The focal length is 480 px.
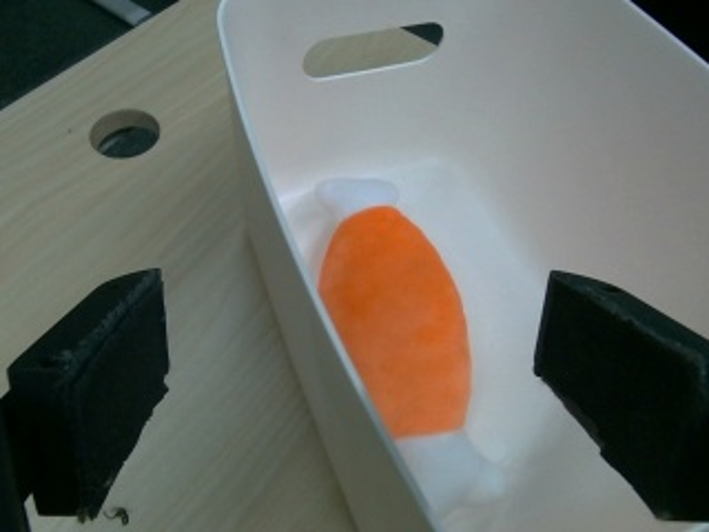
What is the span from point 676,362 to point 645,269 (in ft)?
0.71

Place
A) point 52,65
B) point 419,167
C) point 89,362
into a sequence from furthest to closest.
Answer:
point 52,65 → point 419,167 → point 89,362

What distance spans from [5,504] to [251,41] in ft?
0.70

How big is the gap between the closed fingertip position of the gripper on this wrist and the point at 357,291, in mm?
165

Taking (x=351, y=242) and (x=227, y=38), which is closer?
(x=227, y=38)

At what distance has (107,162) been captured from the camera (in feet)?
1.03

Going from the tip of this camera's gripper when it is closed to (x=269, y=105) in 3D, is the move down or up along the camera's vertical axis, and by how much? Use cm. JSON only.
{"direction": "up", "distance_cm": 9.5}

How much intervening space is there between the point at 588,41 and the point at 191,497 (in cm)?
29.8

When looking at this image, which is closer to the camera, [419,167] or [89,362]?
[89,362]

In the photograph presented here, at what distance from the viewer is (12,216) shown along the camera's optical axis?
284mm

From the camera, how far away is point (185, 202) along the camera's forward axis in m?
0.31

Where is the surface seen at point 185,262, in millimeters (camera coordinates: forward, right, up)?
(288, -105, 2)

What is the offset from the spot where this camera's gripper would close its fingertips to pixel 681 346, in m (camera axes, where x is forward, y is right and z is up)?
(-0.042, 0.047, -0.004)

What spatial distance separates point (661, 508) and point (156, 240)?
281mm

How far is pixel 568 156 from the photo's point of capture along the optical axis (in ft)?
0.93

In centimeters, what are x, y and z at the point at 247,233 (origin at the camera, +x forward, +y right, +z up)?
(30.6, -7.0, 2.1)

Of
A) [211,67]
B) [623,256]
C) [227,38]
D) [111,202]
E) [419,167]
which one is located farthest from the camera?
[211,67]

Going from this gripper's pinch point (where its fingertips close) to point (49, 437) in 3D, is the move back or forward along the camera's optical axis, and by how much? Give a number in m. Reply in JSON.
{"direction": "back", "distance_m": 0.052}

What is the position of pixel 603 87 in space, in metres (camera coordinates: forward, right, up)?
(0.251, 0.123, 0.089)

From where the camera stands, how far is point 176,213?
0.30 m

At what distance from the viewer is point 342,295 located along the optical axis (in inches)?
10.97

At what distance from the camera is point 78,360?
63 mm

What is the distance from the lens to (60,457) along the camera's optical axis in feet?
0.20

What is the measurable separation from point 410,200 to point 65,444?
0.29 metres

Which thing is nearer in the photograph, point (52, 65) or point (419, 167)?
point (419, 167)

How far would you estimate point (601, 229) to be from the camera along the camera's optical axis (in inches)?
10.95

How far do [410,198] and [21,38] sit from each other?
1.42 metres
